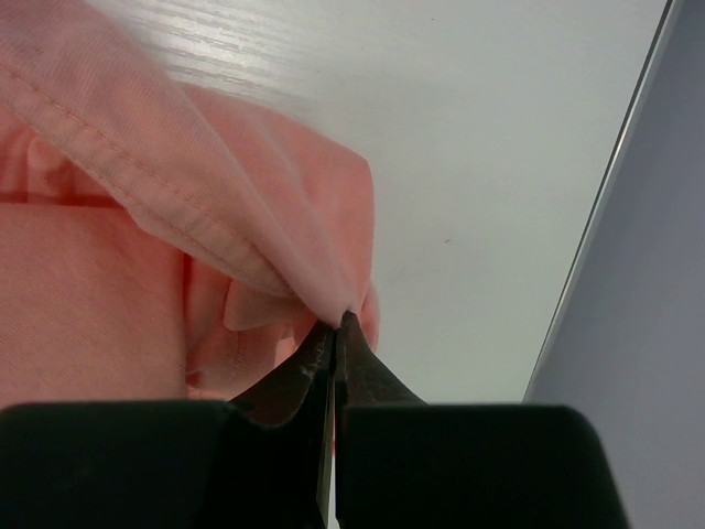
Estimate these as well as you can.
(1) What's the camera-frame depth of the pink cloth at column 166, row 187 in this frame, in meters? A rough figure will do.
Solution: 0.13 m
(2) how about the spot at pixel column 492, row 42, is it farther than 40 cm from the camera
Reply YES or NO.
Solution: NO
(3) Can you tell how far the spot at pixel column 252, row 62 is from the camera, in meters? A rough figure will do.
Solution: 0.15 m
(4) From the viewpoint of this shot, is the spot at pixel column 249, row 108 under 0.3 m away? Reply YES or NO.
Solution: YES
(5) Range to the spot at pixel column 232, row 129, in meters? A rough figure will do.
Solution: 0.14 m
